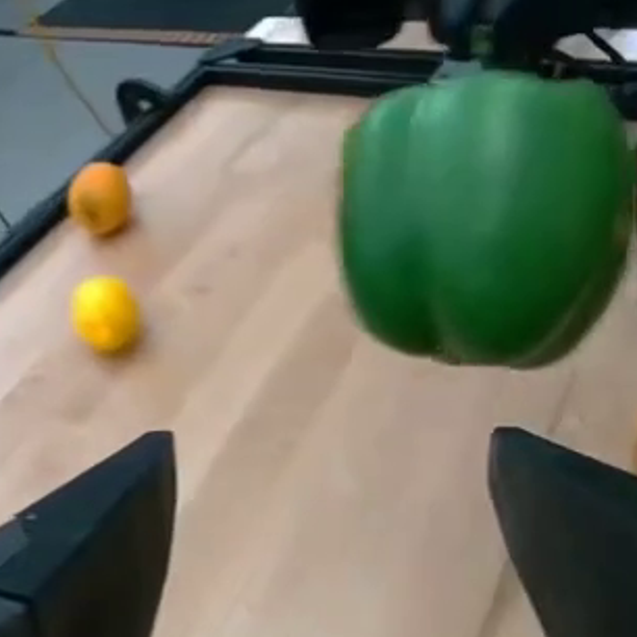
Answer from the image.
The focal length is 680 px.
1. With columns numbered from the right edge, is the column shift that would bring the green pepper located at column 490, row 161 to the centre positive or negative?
positive
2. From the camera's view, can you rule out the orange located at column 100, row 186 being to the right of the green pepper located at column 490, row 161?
yes
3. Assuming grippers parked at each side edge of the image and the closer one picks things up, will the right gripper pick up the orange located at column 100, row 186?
no
